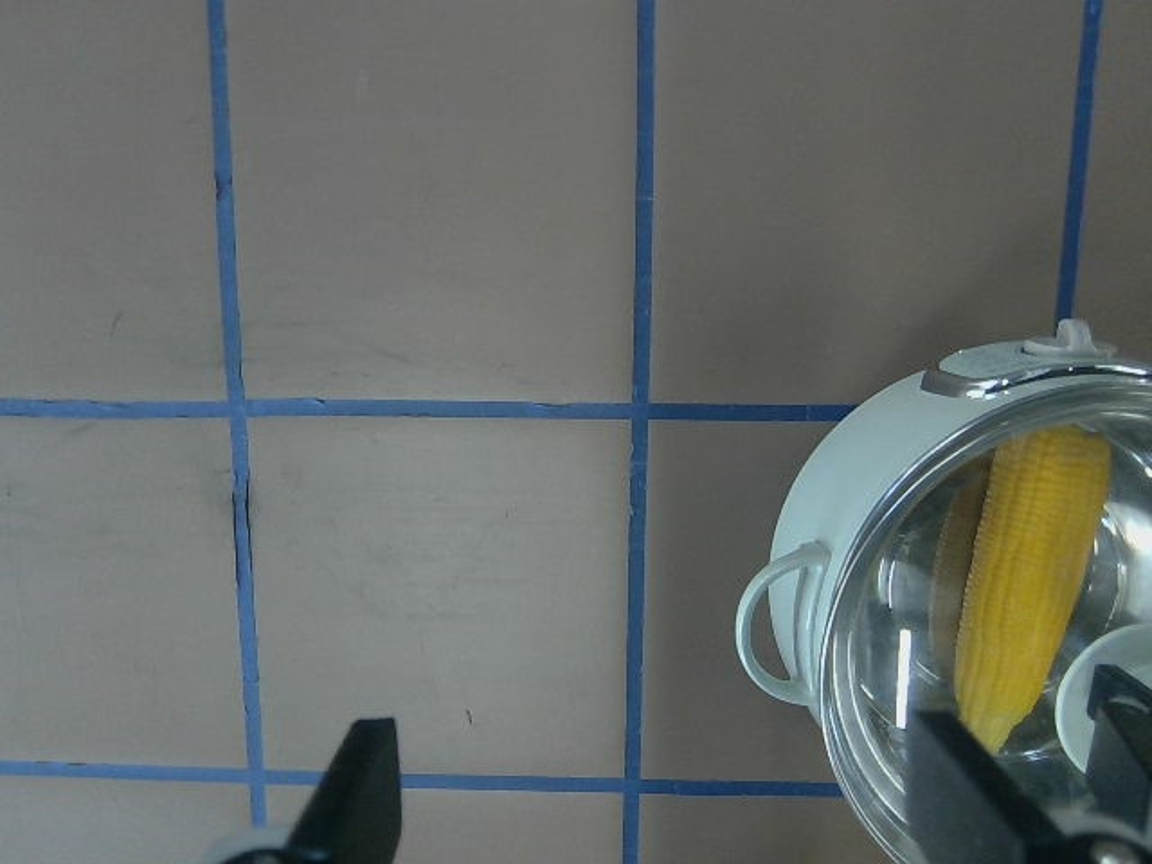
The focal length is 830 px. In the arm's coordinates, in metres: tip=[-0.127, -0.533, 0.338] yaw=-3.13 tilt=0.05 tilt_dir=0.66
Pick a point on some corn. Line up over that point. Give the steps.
Corn: at (1046, 499)
Going straight down, the gripper lands at: (624, 454)
Gap right in the image ~ 0.200 m
Gap up in the image ~ -0.006 m
Image right, in the arm's axes = (cos(yaw), sin(yaw)) = (cos(-3.13), sin(-3.13)) = (-1.000, -0.012)
Image up, in the arm's axes = (-sin(yaw), cos(yaw)) = (0.012, -1.000)
Move = gap right * image right + gap up * image up = 0.200 * (-1.000, -0.012) + (-0.006) * (0.012, -1.000) = (-0.200, 0.004) m
Goal = tip + move = (-0.127, -0.533) + (-0.200, 0.004) = (-0.327, -0.529) m
Distance to move = sqrt((-0.200)**2 + 0.004**2) = 0.200 m
Lined up before moving (within 0.02 m)? 0.200 >= 0.02, so no
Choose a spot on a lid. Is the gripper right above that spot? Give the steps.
Lid: at (1001, 558)
Going straight down, the gripper lands at: (624, 454)
Gap right in the image ~ 0.185 m
Gap up in the image ~ -0.038 m
Image right, in the arm's axes = (cos(yaw), sin(yaw)) = (cos(-3.13), sin(-3.13)) = (-1.000, -0.012)
Image up, in the arm's axes = (-sin(yaw), cos(yaw)) = (0.012, -1.000)
Move = gap right * image right + gap up * image up = 0.185 * (-1.000, -0.012) + (-0.038) * (0.012, -1.000) = (-0.185, 0.036) m
Goal = tip + move = (-0.127, -0.533) + (-0.185, 0.036) = (-0.312, -0.497) m
Distance to move = sqrt((-0.185)**2 + 0.036**2) = 0.188 m
Lined up (within 0.02 m)? 0.188 >= 0.02, so no
